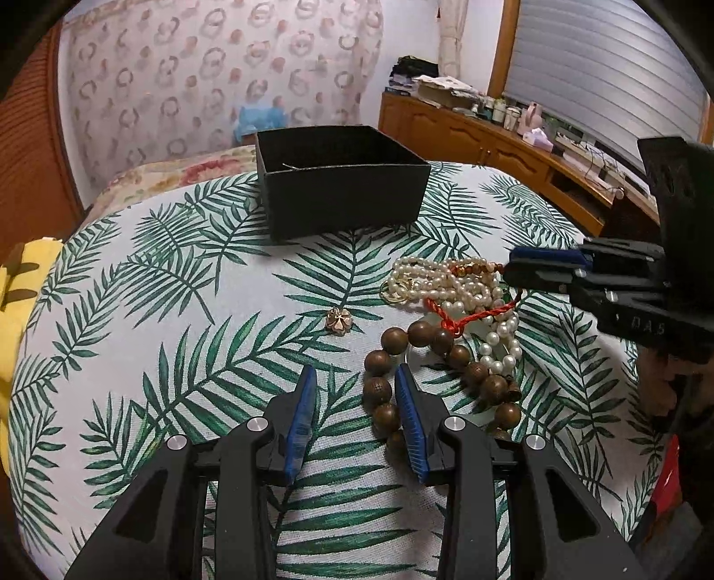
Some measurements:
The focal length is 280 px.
Report the depth value at the small rose-gold flower charm near (339, 322). (Unit: inches) Reply in plain English. From the lens, the small rose-gold flower charm near (339, 322) is about 5.9 in away.
Which is nearest the camera out of the spot at pixel (582, 400) and the spot at pixel (491, 126)? Reply in plain English. The nearer to the camera, of the spot at pixel (582, 400) and the spot at pixel (491, 126), is the spot at pixel (582, 400).
Which one is closer up, the spot at pixel (406, 526) or the spot at pixel (250, 196)? Reply in plain English. Between the spot at pixel (406, 526) and the spot at pixel (250, 196), the one that comes first in depth is the spot at pixel (406, 526).
Which is further into the scene, the spot at pixel (575, 217) or the spot at pixel (388, 507)? Reply in plain English. Between the spot at pixel (575, 217) and the spot at pixel (388, 507), the object deeper in the scene is the spot at pixel (575, 217).
What's the depth of the spot at pixel (229, 156) in this frame? (Unit: inches) Reply in plain English. The camera sees the spot at pixel (229, 156) at a depth of 39.9 in.
Any idea how far the spot at pixel (388, 507) is from the small rose-gold flower charm near (339, 322)? (Unit: inches) Reply in plain English. Straight-line distance, the spot at pixel (388, 507) to the small rose-gold flower charm near (339, 322): 3.9 in.
